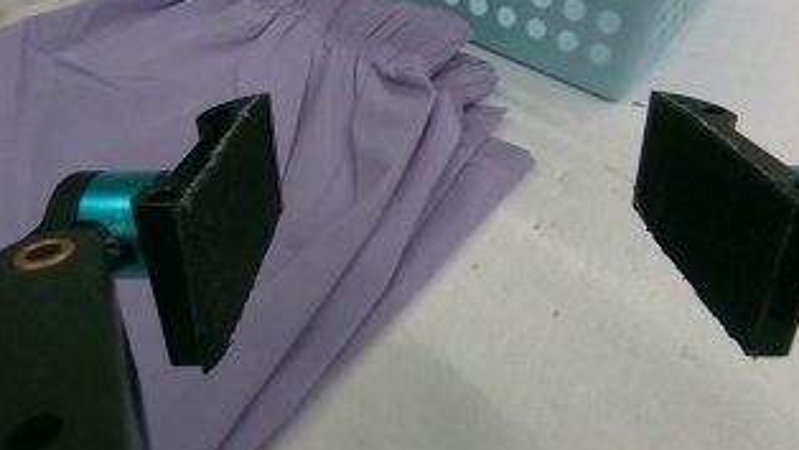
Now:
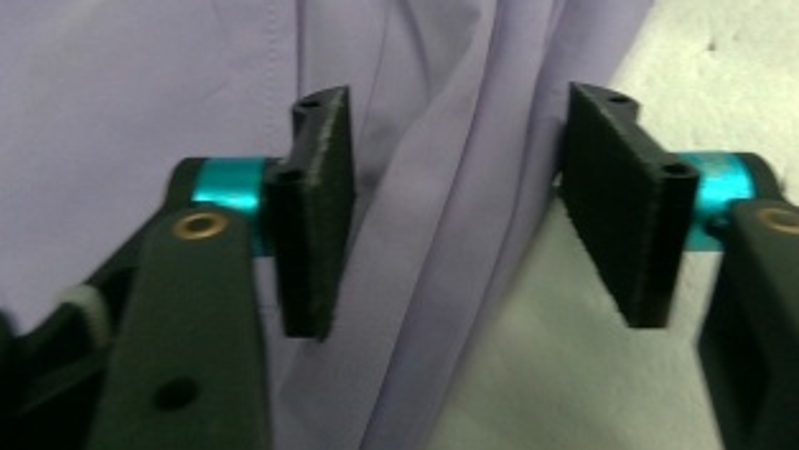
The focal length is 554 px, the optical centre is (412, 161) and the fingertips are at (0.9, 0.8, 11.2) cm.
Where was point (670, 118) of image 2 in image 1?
[499, 262]
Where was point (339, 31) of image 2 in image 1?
[310, 162]
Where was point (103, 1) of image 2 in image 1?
[171, 123]
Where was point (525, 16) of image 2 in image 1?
[421, 180]
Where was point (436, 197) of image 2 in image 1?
[337, 264]
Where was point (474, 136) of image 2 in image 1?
[372, 237]
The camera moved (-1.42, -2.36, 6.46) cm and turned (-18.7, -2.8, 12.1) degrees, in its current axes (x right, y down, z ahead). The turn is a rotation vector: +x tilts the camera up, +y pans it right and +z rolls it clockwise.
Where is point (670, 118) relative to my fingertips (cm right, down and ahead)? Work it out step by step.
Match in image 1: (499, 262)
Lens distortion: small
Corrected for the turn = (499, 262) rotated by (18.7, 2.8, -12.1) degrees = (527, 57)
Shift in x = 527 - 670 = -143 px
Pixels from centre = 527 - 412 = 115 px
Depth = (focal length · move right - pixels from centre · move ahead) / shift = (554 · (-1.42) - 115 · 6.46) / (-143) = (-786.68 - 742.9) / (-143) = -1529.58 / (-143) = 10.7 cm
Right of the camera = (x - centre x) · depth / focal length = (670 - 412) · 10.7 / 554 = 5.0 cm
Down from the camera = (y - centre y) · depth / focal length = (118 - 161) · 10.7 / 554 = -0.8 cm
Offset = (right, down, depth) - fingertips = (5.0, -0.8, 10.7) - (0.9, 0.8, 11.2) = (4.1, -1.6, -0.5) cm
Between the fingers? maybe
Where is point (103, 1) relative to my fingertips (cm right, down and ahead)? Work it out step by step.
Match in image 1: (171, 123)
Lens distortion: small
Corrected for the turn = (171, 123) rotated by (18.7, 2.8, -12.1) degrees = (166, -12)
Shift in x = 166 - 103 = 63 px
Pixels from centre = 166 - 412 = -246 px
Depth = (focal length · move right - pixels from centre · move ahead) / shift = (554 · (-1.42) - (-246) · 6.46) / 63 = (-786.68 - (-1589.16)) / 63 = 802.48 / 63 = 12.7 cm
Right of the camera = (x - centre x) · depth / focal length = (103 - 412) · 12.7 / 554 = -7.1 cm
Down from the camera = (y - centre y) · depth / focal length = (1 - 161) · 12.7 / 554 = -3.7 cm
Offset = (right, down, depth) - fingertips = (-7.1, -3.7, 12.7) - (0.9, 0.8, 11.2) = (-8.0, -4.5, 1.5) cm
Between the fingers? no
